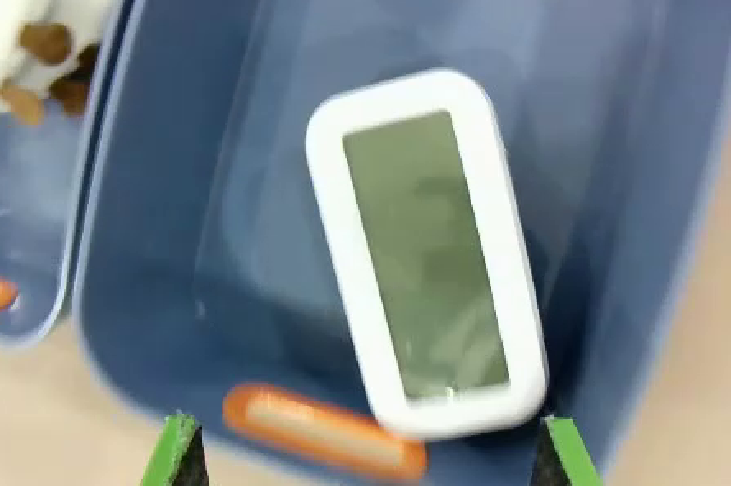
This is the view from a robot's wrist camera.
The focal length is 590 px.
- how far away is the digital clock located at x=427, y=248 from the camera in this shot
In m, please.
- Around 0.214 meters
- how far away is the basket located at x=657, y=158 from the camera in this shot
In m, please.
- Around 0.206 meters
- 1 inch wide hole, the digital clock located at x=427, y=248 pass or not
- No
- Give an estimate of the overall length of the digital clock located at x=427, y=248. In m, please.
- Around 0.137 meters
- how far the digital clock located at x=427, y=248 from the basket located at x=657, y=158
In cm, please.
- Around 9.7 centimeters
